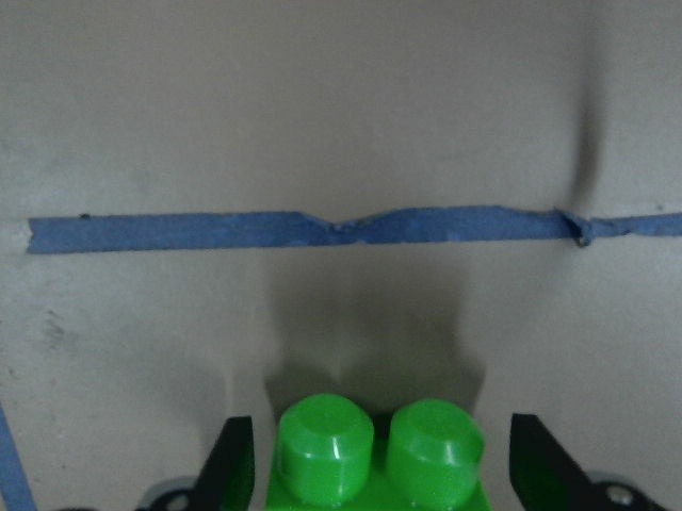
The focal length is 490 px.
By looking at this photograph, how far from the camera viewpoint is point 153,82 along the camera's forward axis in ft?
0.391

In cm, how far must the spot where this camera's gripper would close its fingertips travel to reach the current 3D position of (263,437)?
3.8

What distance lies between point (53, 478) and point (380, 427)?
11.2 centimetres

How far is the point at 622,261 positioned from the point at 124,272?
0.461 ft

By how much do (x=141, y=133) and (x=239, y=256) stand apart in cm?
4.0

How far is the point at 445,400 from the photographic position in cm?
15.6

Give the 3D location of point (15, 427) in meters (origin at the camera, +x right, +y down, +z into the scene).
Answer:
(-0.106, 0.056, 0.157)

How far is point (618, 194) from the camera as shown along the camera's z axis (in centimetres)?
13.2

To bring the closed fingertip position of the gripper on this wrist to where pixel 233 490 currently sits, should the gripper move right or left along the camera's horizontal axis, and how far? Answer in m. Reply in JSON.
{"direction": "left", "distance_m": 0.039}

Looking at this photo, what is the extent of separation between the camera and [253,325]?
0.474ft

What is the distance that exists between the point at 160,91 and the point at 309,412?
9.3 centimetres

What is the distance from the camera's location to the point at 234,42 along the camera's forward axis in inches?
4.57

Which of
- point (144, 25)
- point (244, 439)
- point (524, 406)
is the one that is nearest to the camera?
point (144, 25)

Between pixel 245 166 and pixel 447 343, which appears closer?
pixel 245 166

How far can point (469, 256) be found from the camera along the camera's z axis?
13.8cm

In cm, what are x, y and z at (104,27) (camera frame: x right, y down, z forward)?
(-5.7, -5.3, 11.4)

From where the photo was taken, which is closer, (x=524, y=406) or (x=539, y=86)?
(x=539, y=86)

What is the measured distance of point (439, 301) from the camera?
0.143m

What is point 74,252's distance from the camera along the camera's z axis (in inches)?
5.32

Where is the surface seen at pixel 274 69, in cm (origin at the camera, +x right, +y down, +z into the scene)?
(-1.8, -4.4, 11.9)

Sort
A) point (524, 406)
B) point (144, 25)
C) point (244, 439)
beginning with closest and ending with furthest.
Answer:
point (144, 25)
point (244, 439)
point (524, 406)

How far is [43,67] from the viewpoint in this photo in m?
0.117

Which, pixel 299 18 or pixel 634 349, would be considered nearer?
pixel 299 18

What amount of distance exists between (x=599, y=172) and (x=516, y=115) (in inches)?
1.11

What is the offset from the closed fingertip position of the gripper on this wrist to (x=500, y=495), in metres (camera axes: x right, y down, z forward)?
(0.043, 0.026, 0.013)

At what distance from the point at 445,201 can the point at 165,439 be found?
11.7cm

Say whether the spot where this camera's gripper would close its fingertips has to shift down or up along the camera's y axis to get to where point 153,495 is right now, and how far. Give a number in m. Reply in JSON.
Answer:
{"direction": "down", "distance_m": 0.024}
